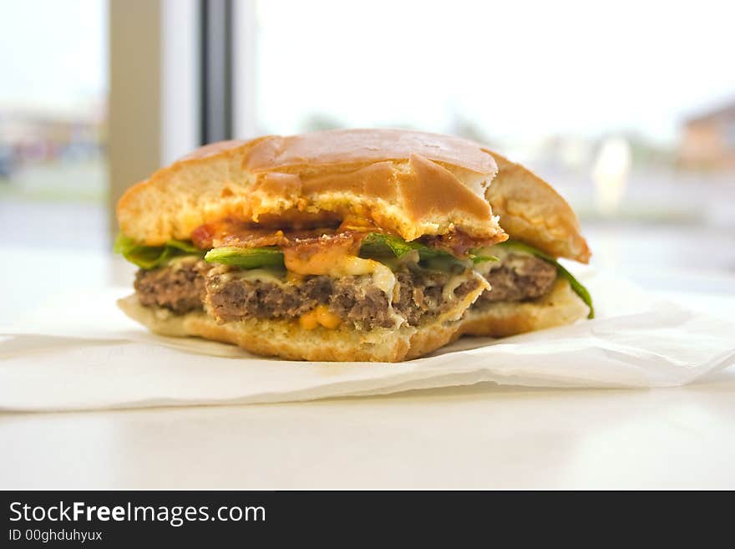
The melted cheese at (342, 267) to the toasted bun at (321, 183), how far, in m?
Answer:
0.023 m
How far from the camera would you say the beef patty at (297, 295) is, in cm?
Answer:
28.4 cm
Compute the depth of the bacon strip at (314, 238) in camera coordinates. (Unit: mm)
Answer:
286 mm
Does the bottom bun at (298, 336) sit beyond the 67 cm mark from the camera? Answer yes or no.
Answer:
no
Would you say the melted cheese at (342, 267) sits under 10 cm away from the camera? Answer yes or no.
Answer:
no
